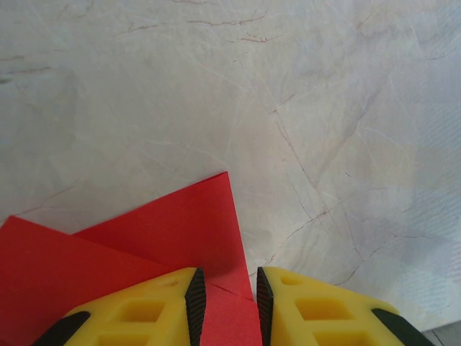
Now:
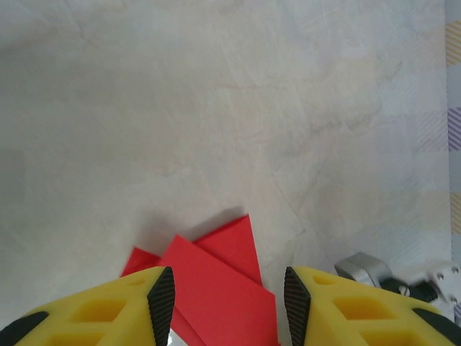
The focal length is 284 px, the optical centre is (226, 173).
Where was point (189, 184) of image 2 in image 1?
[55, 116]
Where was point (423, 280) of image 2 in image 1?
moved
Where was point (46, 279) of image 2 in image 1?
out of view
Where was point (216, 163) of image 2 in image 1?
[138, 74]
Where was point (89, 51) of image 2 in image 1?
out of view
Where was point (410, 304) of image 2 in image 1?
on the gripper
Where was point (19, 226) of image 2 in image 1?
out of view
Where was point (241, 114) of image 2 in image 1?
out of view
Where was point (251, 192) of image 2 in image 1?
[225, 143]
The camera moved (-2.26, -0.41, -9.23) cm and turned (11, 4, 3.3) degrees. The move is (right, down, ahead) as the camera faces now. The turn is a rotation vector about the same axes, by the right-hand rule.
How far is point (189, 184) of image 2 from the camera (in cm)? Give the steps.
Same point in image 1: (55, 116)
Lens distortion: small
Without the rotation = (55, 116) rotated by (-11, -4, -3.3) degrees = (28, 181)
Shift in x = 28 - 189 = -161 px
Pixels from centre = 28 - 226 = -198 px
Depth = (focal length × move right - pixels from centre × move ahead) / shift = (284 × (-2.26) - (-198) × (-9.23)) / (-161) = (-641.84 - 1827.54) / (-161) = -2469.38 / (-161) = 15.3 cm
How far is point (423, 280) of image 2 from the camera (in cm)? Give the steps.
Same point in image 1: it moved, so can't triangulate
Depth ≈ 16.4 cm
